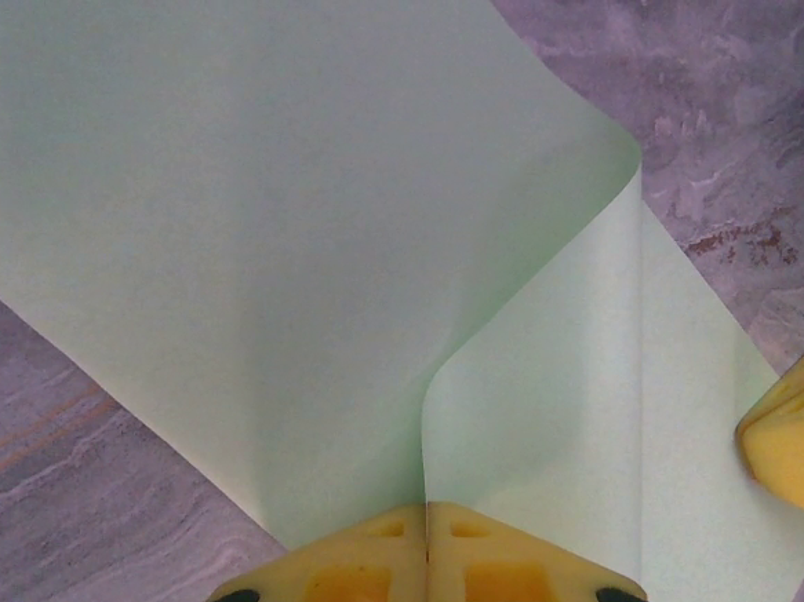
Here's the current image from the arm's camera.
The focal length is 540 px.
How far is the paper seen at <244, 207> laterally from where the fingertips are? Roughly 0.029 m left for the paper seen at <244, 207>.
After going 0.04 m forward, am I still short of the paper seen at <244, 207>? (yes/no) No.
